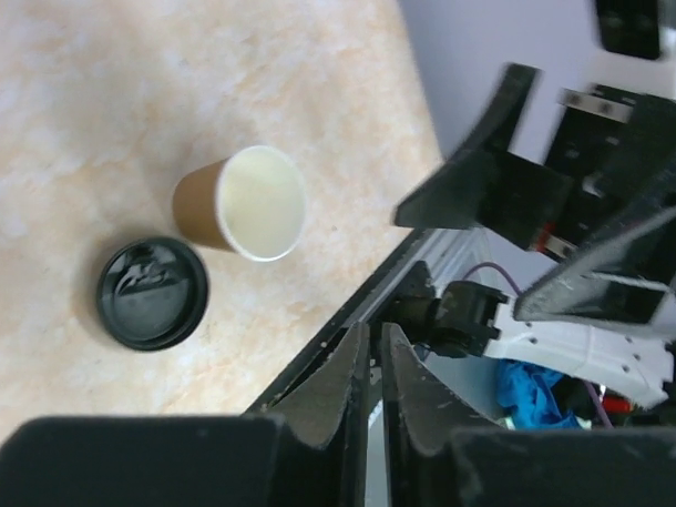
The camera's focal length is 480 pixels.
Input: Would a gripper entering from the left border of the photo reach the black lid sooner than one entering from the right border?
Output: Yes.
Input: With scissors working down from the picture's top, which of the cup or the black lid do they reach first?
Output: The cup.
